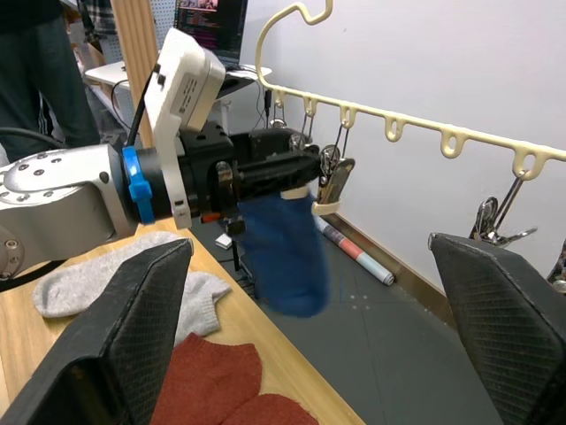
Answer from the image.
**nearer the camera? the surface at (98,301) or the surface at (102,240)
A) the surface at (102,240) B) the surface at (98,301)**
B)

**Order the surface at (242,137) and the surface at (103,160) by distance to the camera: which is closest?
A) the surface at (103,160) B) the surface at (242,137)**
A)

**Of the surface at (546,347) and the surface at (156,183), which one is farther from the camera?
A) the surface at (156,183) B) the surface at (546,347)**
A)

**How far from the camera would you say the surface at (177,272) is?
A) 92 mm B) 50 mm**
A)

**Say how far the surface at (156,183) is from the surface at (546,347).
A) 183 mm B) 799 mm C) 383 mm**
A)

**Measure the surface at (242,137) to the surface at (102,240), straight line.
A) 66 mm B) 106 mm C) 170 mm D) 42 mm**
B)

